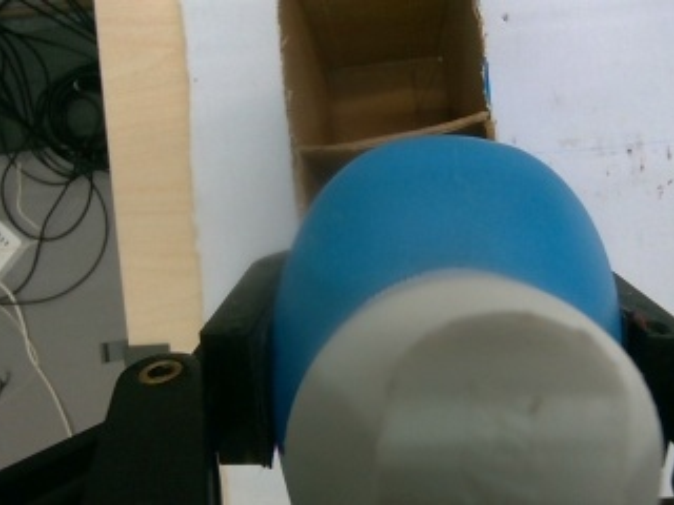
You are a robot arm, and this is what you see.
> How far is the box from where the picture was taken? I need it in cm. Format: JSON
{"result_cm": 37.9}
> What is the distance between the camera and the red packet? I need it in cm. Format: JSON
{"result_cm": null}
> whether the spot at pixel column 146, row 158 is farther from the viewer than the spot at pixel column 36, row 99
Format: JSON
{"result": false}
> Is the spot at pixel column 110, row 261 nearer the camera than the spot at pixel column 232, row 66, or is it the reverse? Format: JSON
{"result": "spot at pixel column 232, row 66"}
